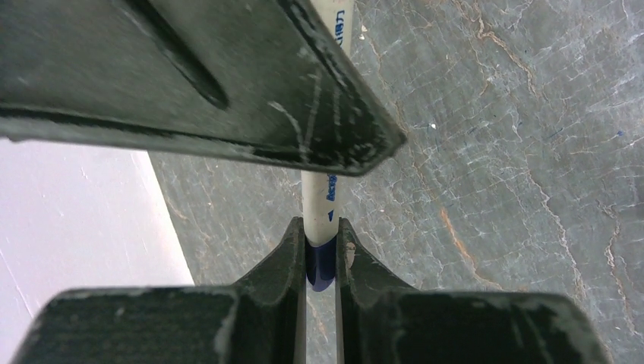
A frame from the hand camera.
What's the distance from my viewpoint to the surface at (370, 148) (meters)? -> Around 0.070 m.
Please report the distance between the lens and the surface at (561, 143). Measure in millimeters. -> Maybe 243 mm.
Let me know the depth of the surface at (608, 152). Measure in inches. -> Around 9.0 in.
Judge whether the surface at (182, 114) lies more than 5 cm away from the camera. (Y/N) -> Y
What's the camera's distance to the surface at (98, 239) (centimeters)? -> The depth is 56.7 cm.
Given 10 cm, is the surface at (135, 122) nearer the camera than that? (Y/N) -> Y
